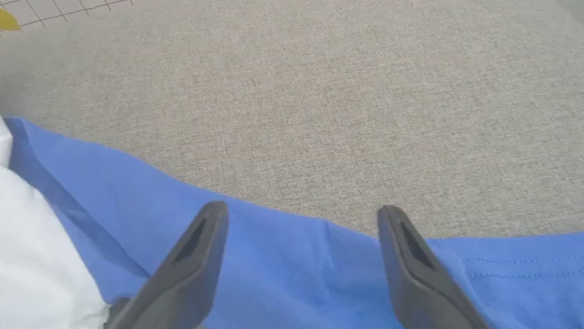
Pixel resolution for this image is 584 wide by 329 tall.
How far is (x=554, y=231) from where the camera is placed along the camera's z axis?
0.596 feet

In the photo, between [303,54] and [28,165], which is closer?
[28,165]

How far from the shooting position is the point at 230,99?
0.244 m

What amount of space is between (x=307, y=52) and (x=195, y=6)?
0.422 ft

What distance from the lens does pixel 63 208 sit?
0.620 ft

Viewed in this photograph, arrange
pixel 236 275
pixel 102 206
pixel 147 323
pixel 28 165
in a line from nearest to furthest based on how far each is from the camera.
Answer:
pixel 147 323 → pixel 236 275 → pixel 102 206 → pixel 28 165

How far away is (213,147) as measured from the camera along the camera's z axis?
0.220 m

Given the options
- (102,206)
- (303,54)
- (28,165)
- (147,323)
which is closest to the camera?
(147,323)

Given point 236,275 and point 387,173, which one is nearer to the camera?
point 236,275

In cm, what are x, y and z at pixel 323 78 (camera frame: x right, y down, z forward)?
(2.1, -5.5, 24.9)

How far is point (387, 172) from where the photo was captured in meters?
0.203

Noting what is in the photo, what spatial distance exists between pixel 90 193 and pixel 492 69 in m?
0.253

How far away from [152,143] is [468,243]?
0.179 m

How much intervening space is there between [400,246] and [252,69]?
197 millimetres

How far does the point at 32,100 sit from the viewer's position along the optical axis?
0.867ft

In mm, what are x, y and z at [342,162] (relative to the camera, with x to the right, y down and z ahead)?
(28, -1, 209)

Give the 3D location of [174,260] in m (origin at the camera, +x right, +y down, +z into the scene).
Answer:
(-0.026, 0.021, 0.083)

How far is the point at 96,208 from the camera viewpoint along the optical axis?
187mm

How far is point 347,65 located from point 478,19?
0.113 meters

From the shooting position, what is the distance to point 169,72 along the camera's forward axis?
268 millimetres

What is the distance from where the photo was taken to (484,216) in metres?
0.187

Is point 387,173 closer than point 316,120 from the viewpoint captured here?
Yes
